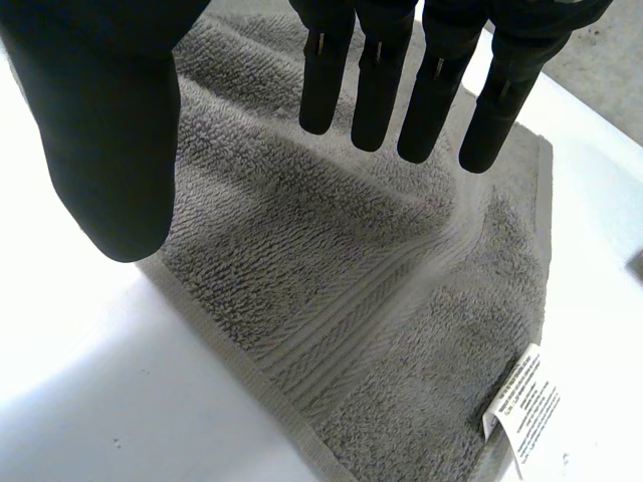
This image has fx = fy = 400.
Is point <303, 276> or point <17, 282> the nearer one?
Point <17, 282>
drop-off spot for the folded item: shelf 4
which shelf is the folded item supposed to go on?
shelf 4
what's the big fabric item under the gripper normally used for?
drying things off
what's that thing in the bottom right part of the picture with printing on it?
it's a white tag attached to the edge of the fabric.
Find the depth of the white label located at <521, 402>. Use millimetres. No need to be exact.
184 millimetres
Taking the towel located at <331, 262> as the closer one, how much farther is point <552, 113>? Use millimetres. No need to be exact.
297 millimetres
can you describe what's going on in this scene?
a gray towel is lying somewhat rumpled on a white surface, with a printed white tag sticking out from its edge. the black fingers of a robot hand are hovering over it from the top of the picture.
